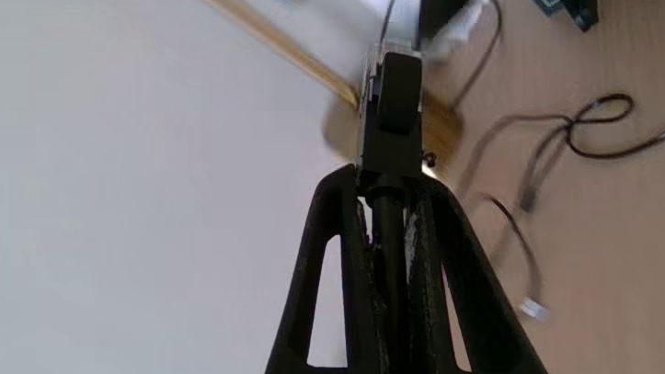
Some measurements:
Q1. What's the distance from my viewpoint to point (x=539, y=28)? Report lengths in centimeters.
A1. 63.5 cm

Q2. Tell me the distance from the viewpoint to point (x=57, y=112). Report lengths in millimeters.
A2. 510 mm

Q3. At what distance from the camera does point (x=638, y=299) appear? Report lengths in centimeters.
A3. 36.7 cm

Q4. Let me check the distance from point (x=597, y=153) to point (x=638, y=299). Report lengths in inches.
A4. 5.5 in

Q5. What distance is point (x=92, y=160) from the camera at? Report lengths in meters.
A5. 0.511 m

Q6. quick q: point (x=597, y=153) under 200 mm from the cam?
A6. No

